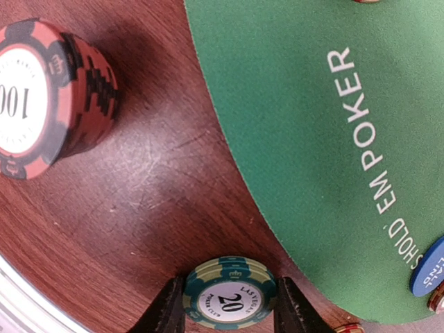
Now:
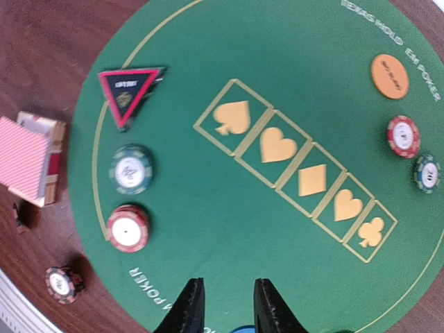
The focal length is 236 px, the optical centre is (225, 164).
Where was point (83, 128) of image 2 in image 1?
out of view
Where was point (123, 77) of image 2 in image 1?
out of view
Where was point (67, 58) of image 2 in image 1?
out of view
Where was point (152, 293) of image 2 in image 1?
[363, 133]
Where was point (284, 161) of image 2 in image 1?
out of view
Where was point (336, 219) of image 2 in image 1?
out of view
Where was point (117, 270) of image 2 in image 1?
[285, 43]
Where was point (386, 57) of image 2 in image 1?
out of view
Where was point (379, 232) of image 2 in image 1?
out of view
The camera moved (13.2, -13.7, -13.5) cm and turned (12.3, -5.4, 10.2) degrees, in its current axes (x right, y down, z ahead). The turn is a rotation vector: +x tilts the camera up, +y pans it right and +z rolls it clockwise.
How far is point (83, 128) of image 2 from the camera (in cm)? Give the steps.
Match in image 1: out of view, so can't triangulate
Depth ≈ 20.4 cm
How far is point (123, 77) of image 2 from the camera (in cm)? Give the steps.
Match in image 1: out of view, so can't triangulate
Depth ≈ 19.1 cm
